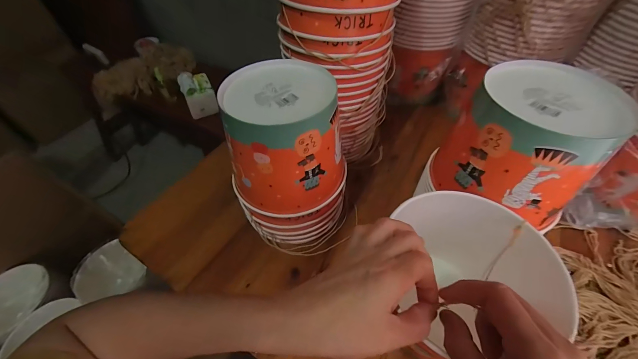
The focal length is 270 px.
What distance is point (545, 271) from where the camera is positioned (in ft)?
0.840

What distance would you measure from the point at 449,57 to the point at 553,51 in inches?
6.09

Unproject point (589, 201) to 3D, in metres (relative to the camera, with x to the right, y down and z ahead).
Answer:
(0.396, 0.033, 0.392)

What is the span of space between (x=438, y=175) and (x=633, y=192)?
28.4cm

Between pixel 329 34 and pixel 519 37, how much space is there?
313 mm

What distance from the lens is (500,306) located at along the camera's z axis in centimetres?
17.5

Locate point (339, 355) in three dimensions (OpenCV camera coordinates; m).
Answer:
(0.013, 0.115, 0.175)

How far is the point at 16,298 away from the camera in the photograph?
64.1 centimetres

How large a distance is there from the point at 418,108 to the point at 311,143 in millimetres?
419

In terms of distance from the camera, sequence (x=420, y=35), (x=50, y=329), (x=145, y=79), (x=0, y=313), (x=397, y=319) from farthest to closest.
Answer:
1. (x=145, y=79)
2. (x=0, y=313)
3. (x=420, y=35)
4. (x=50, y=329)
5. (x=397, y=319)

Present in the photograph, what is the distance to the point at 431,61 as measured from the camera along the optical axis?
1.733 ft

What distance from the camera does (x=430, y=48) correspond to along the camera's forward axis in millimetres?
512

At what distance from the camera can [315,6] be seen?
1.037 feet

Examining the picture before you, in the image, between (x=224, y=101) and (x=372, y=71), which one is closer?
(x=224, y=101)

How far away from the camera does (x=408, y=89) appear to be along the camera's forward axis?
0.581 meters

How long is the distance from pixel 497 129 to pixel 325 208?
22.3cm

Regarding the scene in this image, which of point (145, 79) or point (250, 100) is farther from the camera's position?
point (145, 79)

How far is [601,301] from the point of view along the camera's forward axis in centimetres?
31.2

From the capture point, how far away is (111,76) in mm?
1029

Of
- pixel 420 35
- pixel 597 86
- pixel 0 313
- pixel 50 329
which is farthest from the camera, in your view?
pixel 0 313

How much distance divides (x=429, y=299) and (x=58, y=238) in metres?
0.972

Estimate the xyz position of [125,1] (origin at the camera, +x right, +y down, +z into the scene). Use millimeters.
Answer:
(-838, -771, 1164)

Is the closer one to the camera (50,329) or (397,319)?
(397,319)
